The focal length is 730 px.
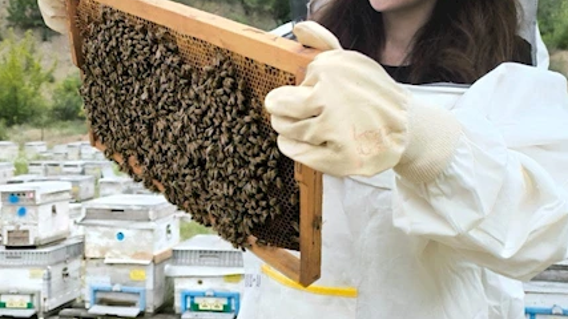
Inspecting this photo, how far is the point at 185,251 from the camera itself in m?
5.87

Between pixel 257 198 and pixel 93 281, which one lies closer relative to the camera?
pixel 257 198

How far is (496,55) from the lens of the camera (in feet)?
6.08

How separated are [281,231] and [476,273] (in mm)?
502

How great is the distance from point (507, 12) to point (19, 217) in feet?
18.9

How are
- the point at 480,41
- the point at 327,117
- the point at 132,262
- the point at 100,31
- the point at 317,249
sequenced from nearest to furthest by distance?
the point at 327,117
the point at 317,249
the point at 480,41
the point at 100,31
the point at 132,262

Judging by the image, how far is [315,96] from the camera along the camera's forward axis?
129cm

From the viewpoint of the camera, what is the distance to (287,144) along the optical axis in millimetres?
1376

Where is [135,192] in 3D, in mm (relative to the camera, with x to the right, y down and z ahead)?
(-2174, 478, 10540)

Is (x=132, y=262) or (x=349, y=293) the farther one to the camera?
(x=132, y=262)

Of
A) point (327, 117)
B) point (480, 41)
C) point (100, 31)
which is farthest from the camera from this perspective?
point (100, 31)

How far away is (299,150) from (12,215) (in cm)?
599

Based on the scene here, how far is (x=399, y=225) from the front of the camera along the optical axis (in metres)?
1.42

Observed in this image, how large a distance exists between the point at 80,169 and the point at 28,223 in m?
5.77

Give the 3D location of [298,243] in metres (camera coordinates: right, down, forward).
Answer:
(0.03, 0.19, 1.71)

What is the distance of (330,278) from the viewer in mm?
1793

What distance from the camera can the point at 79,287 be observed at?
6.52m

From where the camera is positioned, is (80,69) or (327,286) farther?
(80,69)

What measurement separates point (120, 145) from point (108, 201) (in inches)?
154

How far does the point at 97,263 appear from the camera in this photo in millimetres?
6024

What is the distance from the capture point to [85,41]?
239 cm

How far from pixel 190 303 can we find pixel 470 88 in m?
4.56

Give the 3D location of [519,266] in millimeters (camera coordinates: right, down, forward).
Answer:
(452, 205, 1478)
